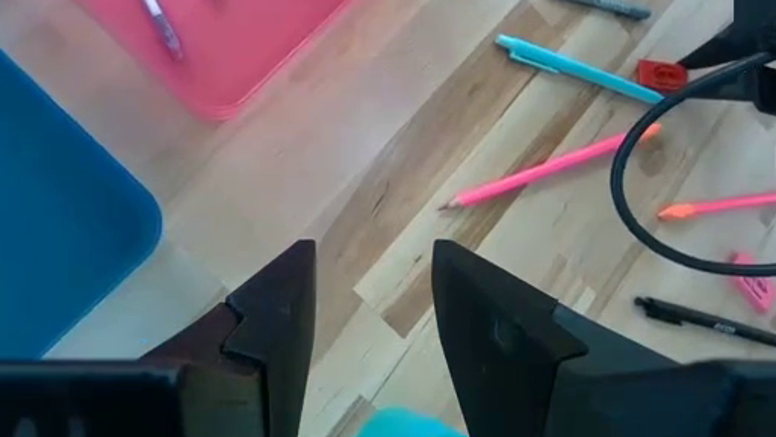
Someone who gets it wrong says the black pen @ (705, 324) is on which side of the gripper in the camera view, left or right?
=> left
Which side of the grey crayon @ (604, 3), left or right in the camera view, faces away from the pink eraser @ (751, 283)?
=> left
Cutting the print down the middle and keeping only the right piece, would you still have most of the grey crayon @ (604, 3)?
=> yes
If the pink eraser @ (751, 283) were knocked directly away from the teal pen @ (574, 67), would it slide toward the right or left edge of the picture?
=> right
